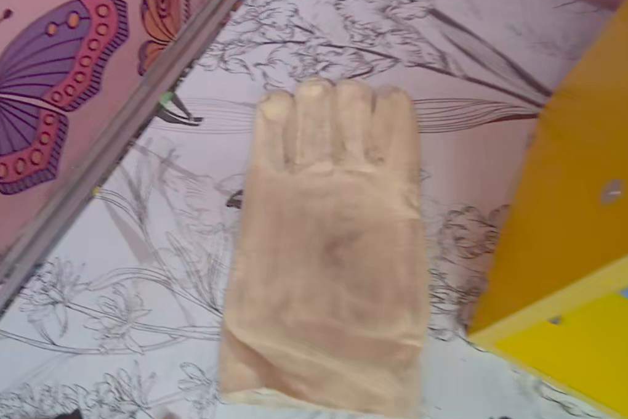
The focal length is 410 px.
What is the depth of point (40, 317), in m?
0.30
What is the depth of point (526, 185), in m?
0.30
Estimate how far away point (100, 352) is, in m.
0.29
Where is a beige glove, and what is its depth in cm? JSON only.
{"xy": [327, 289], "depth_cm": 28.7}
